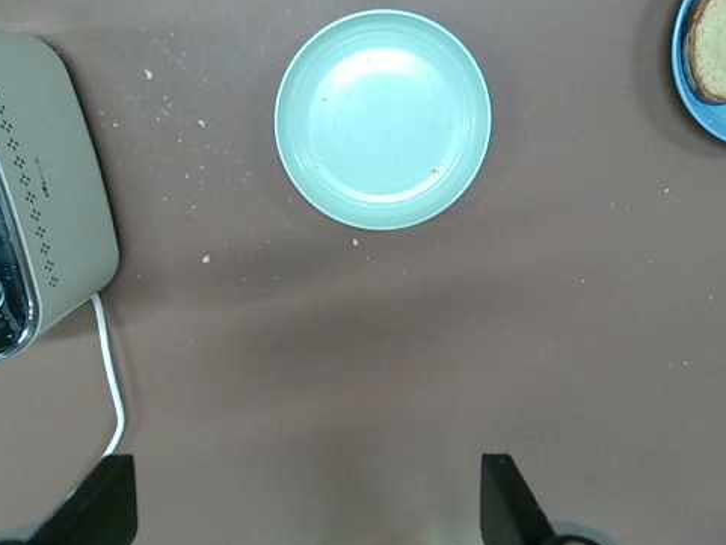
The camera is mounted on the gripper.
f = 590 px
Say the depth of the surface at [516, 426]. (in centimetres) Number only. 65.0
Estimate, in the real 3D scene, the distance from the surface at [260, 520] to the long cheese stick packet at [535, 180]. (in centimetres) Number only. Not found
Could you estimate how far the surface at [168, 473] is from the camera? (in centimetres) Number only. 65.8
